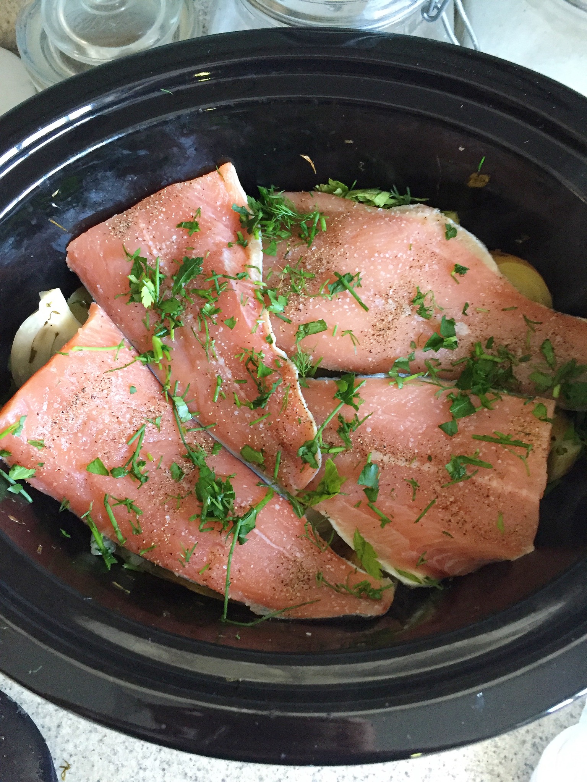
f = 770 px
please estimate depth for the spot at (453, 301)
(Unit: millimetres)

Its depth is about 380 mm.

What's the z-distance of the spot at (526, 161) from the camera, in millimetres?

352 mm or so.

From where this photo was taken, how far away is the raw salmon fillet near (222, 328), in millimetres?

Roughly 373 mm.

